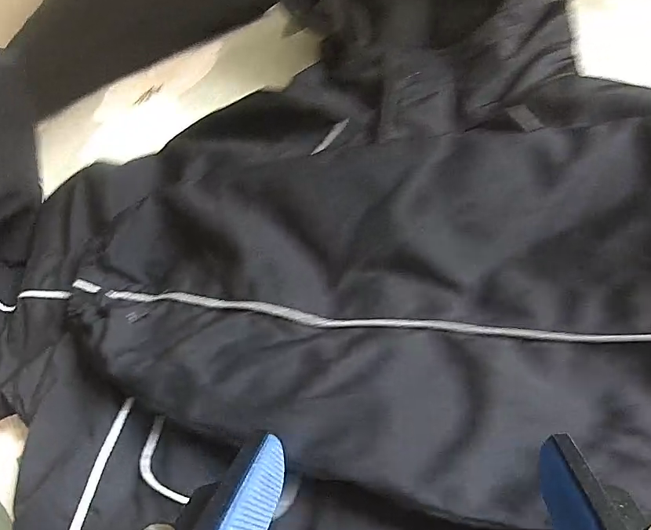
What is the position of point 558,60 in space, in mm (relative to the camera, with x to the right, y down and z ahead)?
(164, -158, 305)

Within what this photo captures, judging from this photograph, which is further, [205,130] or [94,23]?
[94,23]

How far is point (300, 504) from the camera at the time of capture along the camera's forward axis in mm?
230

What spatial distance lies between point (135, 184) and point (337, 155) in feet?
0.583

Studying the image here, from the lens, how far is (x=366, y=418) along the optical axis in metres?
0.221

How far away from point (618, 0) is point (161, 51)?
52.6 centimetres

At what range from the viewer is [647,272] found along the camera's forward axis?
207 millimetres

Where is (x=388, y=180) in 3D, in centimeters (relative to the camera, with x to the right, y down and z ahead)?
(3.9, -5.4, 29.9)

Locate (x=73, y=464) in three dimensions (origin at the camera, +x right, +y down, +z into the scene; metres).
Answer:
(-0.173, 0.123, 0.269)

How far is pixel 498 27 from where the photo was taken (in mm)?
310

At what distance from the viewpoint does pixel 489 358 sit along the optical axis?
0.745 feet

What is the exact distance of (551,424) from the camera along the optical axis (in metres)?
0.197

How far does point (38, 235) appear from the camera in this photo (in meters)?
0.400

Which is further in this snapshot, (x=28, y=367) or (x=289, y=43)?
(x=289, y=43)

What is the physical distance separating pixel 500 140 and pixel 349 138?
4.11 inches

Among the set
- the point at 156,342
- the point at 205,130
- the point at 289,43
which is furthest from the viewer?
the point at 289,43

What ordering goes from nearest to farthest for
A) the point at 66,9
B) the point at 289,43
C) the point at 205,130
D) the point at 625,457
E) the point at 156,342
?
the point at 625,457
the point at 156,342
the point at 205,130
the point at 289,43
the point at 66,9

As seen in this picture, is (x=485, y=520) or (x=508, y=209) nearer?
(x=485, y=520)

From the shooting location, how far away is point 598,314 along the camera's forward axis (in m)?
0.217

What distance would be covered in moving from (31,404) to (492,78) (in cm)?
41.5

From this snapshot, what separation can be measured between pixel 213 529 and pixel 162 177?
0.345 m

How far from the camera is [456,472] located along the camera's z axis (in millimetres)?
197

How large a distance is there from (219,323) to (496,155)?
0.194 metres
